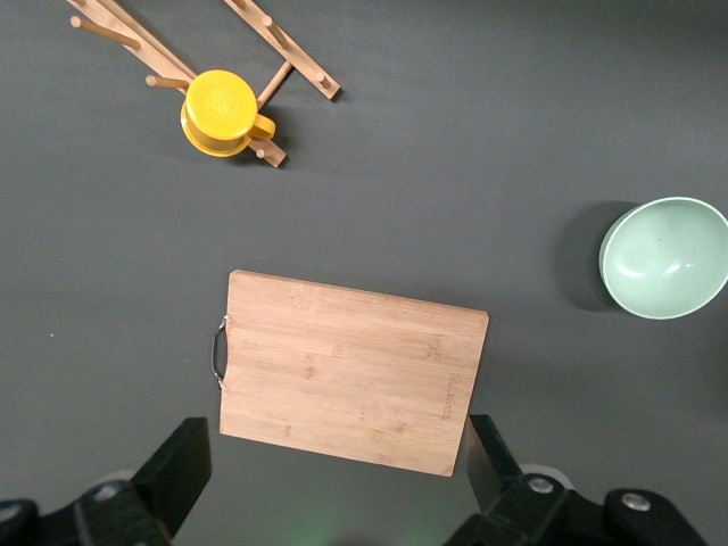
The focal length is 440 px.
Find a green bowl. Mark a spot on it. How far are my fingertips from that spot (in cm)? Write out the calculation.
Where the fingertips would meet: at (339, 444), depth: about 16.4 cm
Green bowl: at (663, 255), depth: about 51.3 cm
Forward = object depth - fingertip depth = 51.3 - 16.4 = 34.9 cm
Right of the fingertips: about 35.8 cm
Down from the fingertips: about -8.9 cm
Straight-line distance = sqrt(forward^2 + right^2 + down^2) = sqrt(34.9^2 + 35.8^2 + (-8.9)^2) = 50.8 cm
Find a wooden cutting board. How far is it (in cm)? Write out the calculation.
Position in the image: (342, 372)
Opposite edges: (228, 352), (470, 394)
Size in pixels = sqrt((470 - 228)^2 + (394 - 352)^2) = 246 px
Physical size: about 32.6 cm
Depth = focal length * physical size / size in pixels = 440 * 32.6 / 246 = 58.3 cm
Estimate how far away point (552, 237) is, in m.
0.53
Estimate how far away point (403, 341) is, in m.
0.56
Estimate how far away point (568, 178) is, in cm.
51.4
